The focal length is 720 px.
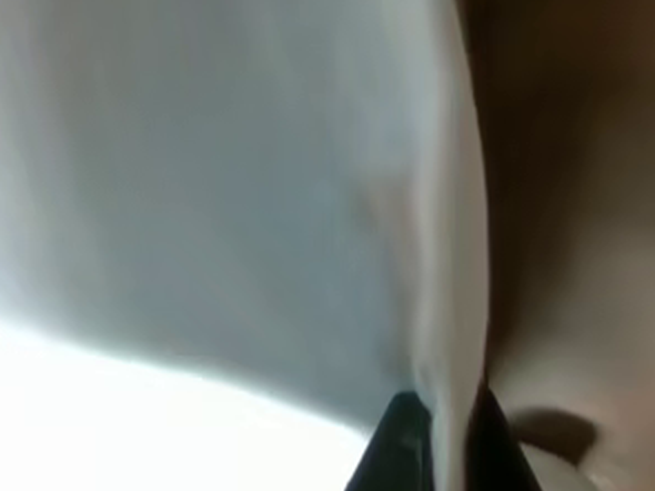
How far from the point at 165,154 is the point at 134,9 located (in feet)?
0.053

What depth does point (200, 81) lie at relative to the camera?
3.17 inches

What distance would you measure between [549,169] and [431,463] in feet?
0.113

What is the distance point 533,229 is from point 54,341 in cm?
6.3

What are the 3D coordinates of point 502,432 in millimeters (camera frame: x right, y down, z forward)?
(20, 21, 80)

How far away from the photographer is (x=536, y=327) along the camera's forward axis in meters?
0.090

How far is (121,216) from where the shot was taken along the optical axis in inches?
3.54

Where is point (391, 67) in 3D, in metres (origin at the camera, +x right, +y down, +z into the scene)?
(0.007, -0.019, 0.075)

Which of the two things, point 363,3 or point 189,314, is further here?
point 189,314

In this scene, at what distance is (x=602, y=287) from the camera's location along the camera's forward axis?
8.6 centimetres

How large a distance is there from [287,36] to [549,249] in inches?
1.53

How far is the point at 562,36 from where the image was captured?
0.232ft

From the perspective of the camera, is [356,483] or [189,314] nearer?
[356,483]

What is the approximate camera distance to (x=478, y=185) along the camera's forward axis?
3.12 inches

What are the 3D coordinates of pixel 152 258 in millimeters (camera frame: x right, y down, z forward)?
(-21, 1, 92)

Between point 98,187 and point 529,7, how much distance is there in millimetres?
53

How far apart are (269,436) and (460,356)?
0.030 metres

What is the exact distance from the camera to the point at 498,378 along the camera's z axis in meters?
0.094

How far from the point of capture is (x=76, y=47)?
0.265 feet

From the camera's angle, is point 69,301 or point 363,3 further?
point 69,301

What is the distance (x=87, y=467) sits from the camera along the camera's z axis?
113mm
